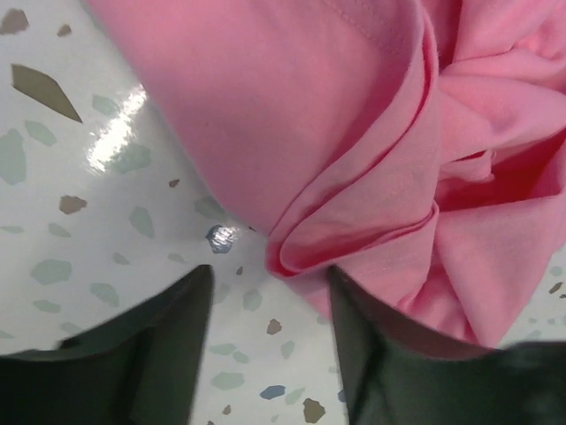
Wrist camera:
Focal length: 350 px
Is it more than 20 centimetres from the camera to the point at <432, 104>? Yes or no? no
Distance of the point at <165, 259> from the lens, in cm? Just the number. 16.7
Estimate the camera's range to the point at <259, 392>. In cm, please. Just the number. 21.6
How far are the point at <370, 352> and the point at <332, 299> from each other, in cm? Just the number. 5.8
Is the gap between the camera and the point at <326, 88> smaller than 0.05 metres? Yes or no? no
